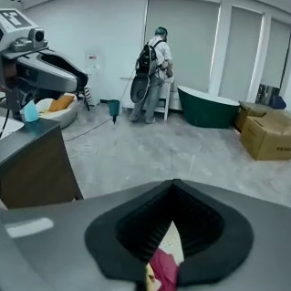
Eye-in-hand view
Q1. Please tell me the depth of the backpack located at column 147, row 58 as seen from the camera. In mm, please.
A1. It's about 1839 millimetres away.

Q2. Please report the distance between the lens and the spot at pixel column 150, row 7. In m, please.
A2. Close to 2.063 metres.

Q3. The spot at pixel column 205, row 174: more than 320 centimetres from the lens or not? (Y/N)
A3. N

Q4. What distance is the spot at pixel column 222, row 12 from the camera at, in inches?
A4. Around 66.0 inches.

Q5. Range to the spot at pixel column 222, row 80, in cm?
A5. That's 256.1 centimetres.

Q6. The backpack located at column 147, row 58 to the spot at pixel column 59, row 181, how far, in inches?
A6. 75.8 inches

